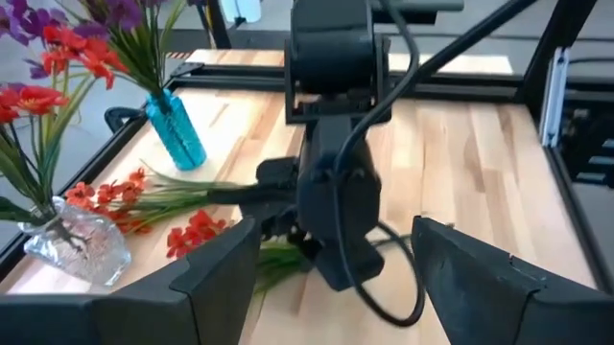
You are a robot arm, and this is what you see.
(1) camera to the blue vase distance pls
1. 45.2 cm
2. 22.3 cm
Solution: 1
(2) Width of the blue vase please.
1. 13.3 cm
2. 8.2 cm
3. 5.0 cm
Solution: 3
